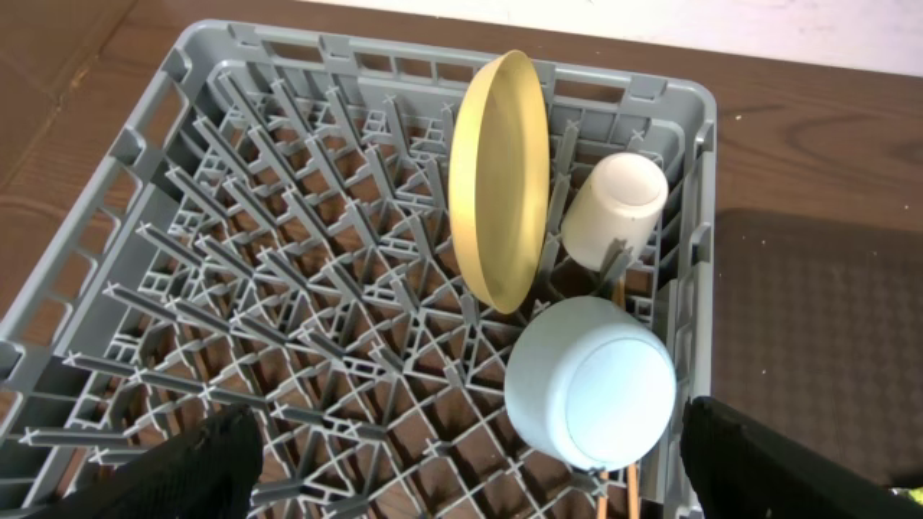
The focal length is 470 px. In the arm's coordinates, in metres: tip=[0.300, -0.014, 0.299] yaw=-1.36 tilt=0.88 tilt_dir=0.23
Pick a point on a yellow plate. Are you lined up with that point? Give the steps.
Yellow plate: pixel (498, 165)
Spot straight below the gripper: (469, 457)
Offset right in the picture ≈ 0.021 m
Offset up in the picture ≈ 0.213 m
Picture right, in the arm's axes = (cos(yaw), sin(yaw)) = (cos(-1.36), sin(-1.36)) = (0.209, -0.978)
Picture up, in the arm's axes = (-sin(yaw), cos(yaw)) = (0.978, 0.209)
Move = offset right · picture right + offset up · picture up = 0.021 · (0.209, -0.978) + 0.213 · (0.978, 0.209) = (0.213, 0.024) m
Goal = tip + move = (0.300, -0.014) + (0.213, 0.024) = (0.513, 0.010) m
Distance to move = √(0.213² + 0.024²) = 0.214 m
Lined up (within 0.02 m)? 0.214 ≥ 0.02, so no
